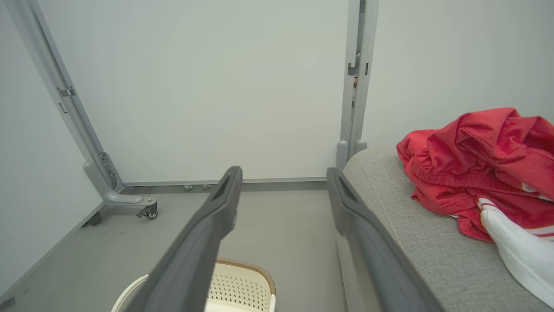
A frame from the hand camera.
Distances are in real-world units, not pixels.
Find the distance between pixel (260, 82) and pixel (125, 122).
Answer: 53.9 cm.
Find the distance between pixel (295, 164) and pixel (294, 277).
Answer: 39.5 cm.
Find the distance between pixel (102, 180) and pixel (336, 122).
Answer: 89.6 cm.
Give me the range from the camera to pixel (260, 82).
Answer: 69.7 cm.
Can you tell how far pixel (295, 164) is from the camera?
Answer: 83.7 cm.
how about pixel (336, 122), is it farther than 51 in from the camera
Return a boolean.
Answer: False
